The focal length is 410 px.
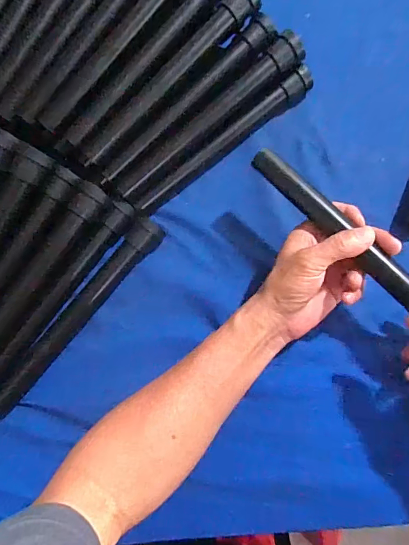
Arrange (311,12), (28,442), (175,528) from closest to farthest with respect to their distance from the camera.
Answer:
(175,528) < (28,442) < (311,12)

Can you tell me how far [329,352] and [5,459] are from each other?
13.96 inches

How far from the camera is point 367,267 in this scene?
0.363 meters

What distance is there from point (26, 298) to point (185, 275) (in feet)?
0.543

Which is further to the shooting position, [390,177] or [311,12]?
[311,12]

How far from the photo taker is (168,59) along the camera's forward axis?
437 millimetres

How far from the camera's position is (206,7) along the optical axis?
0.429m

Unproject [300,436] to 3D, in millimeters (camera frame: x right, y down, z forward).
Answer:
(99, 168, 416)

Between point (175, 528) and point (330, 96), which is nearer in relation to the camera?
point (175, 528)

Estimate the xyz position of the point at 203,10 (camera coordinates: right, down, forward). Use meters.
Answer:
(0.000, -0.275, 0.430)

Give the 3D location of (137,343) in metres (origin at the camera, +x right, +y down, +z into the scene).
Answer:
(-0.072, 0.078, 0.455)

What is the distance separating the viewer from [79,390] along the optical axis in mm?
453

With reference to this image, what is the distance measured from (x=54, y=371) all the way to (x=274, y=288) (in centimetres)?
25.5

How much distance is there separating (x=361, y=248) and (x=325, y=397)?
0.539 feet

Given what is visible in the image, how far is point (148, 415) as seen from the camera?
1.182 feet

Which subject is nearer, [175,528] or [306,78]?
[175,528]

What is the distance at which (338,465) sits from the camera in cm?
40.0

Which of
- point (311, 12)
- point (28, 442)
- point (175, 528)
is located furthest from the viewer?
point (311, 12)

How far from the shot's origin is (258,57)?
0.433 meters

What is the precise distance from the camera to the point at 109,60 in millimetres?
442

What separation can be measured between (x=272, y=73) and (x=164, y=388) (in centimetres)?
34.4

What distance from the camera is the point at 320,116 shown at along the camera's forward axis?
0.464m
